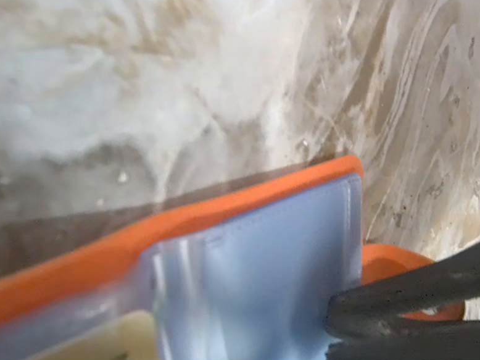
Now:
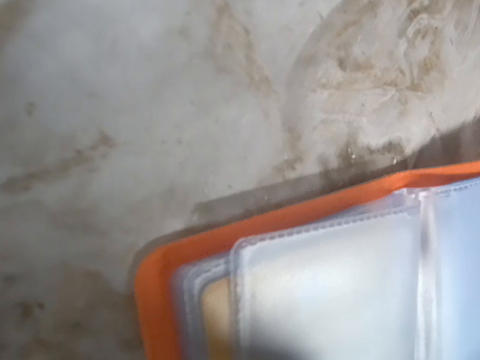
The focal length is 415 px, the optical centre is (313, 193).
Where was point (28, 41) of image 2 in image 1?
out of view
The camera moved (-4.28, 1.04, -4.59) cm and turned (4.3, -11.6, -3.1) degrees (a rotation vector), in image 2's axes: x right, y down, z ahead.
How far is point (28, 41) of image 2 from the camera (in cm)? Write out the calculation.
Same point in image 1: out of view, so can't triangulate
Depth ≈ 6.6 cm
